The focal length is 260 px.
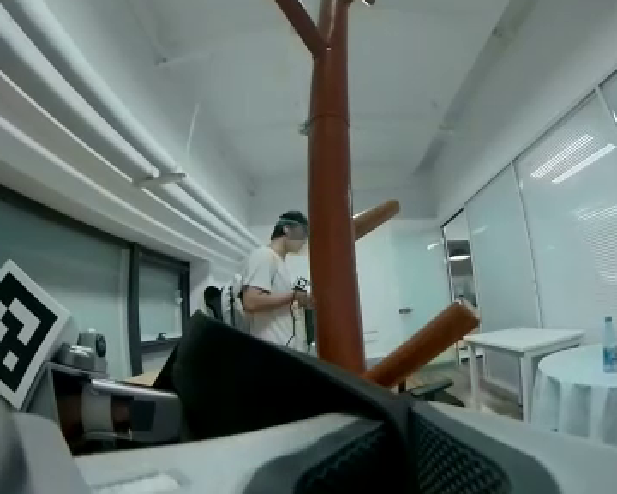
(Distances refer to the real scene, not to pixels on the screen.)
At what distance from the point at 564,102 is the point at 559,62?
0.375 meters

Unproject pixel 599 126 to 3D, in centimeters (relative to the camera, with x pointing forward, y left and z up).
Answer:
(95.1, -182.3, 93.5)

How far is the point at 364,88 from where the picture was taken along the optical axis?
2.695m

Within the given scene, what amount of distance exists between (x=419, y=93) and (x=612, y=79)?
2077 mm

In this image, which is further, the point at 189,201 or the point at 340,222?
the point at 189,201

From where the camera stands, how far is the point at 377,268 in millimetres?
4034

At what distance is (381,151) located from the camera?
3.838m

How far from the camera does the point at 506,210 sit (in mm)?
2130

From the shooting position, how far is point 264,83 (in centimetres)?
267.0

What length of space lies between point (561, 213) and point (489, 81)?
1944mm

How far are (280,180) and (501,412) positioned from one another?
14.906 feet

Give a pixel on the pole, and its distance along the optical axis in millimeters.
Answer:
(331, 153), 193 millimeters

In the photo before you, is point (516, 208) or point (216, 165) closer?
point (516, 208)

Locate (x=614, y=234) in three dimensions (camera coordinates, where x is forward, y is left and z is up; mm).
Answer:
(873, -1843, 154)

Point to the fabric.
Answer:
(281, 378)

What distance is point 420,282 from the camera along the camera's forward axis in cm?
390.7

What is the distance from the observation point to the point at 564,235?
4.363 ft

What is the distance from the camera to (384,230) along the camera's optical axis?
4.190 metres

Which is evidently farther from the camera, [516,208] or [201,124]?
[201,124]
